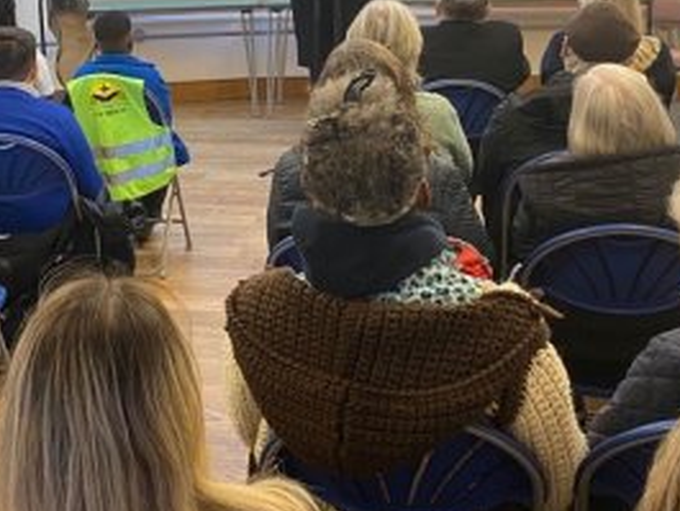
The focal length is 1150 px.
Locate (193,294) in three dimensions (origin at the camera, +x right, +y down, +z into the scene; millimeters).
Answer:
(-596, 155, 4697)

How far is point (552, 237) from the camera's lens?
2.87 meters

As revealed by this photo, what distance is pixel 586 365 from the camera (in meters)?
2.88

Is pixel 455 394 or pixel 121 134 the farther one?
pixel 121 134

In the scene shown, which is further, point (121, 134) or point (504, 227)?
point (121, 134)

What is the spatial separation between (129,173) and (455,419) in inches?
121

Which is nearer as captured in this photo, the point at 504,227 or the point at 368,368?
the point at 368,368

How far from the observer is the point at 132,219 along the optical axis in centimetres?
455

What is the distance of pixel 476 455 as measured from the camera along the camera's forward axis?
6.14ft

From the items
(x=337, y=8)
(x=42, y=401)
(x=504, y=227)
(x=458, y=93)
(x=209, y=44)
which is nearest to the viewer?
(x=42, y=401)

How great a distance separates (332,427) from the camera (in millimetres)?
1774

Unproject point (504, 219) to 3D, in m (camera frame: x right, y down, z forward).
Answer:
(0.47, -0.11, 3.43)

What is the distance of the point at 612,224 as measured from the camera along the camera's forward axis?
278cm

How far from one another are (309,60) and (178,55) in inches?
74.5

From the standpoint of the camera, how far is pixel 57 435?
1051mm

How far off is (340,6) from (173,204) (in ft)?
5.92

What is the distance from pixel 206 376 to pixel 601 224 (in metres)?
1.58

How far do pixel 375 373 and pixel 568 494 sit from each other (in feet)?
1.49

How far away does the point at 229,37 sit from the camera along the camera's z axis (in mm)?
8710

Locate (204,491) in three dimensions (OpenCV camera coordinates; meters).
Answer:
(-0.13, 0.23, 1.15)

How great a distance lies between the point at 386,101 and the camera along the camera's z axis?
1.86 m

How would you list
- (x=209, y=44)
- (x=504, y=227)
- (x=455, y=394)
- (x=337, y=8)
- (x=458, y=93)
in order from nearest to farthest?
(x=455, y=394) < (x=504, y=227) < (x=458, y=93) < (x=337, y=8) < (x=209, y=44)

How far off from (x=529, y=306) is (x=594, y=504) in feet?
1.40
